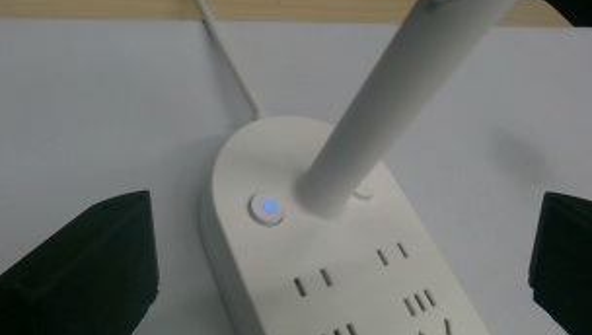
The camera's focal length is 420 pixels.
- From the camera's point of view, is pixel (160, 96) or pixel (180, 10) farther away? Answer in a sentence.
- Pixel (180, 10) is deeper.
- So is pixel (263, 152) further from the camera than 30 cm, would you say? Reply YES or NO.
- NO
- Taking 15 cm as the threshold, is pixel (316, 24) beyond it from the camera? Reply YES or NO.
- YES
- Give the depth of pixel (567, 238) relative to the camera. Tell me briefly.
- Maybe 8.1 cm.
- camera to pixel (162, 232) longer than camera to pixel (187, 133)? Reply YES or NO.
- NO
